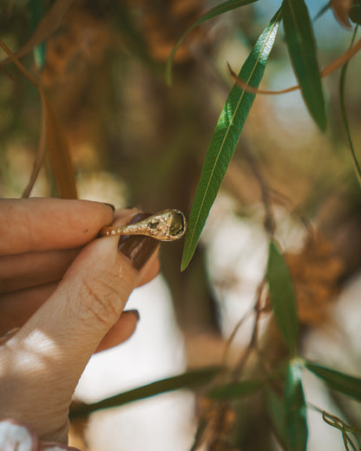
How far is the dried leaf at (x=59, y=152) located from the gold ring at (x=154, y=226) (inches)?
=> 2 inches.
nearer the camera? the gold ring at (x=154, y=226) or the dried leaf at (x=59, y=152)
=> The gold ring.
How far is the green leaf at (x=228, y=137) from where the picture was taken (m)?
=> 0.13 metres.
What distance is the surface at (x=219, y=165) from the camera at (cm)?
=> 13 centimetres.
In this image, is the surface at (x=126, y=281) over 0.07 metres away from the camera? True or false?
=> True.
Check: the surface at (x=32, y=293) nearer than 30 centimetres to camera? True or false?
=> True.
